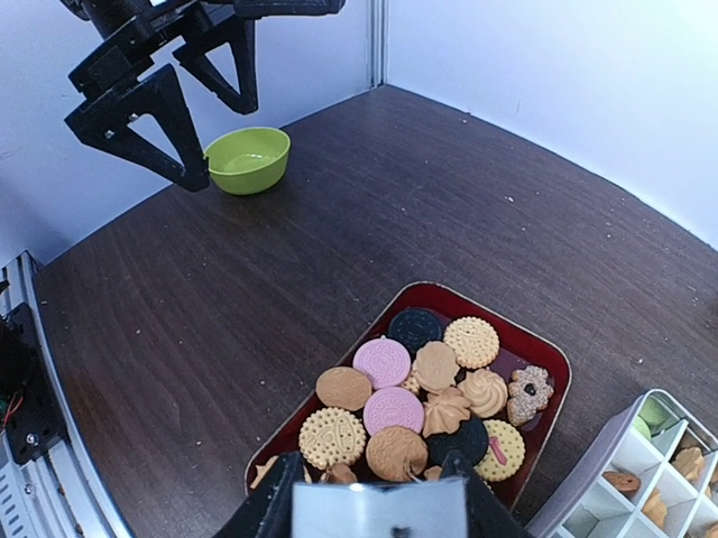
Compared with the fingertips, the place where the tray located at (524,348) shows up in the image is higher.
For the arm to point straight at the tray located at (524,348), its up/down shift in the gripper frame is 10 cm down.
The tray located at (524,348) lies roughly 25 cm from the fingertips.
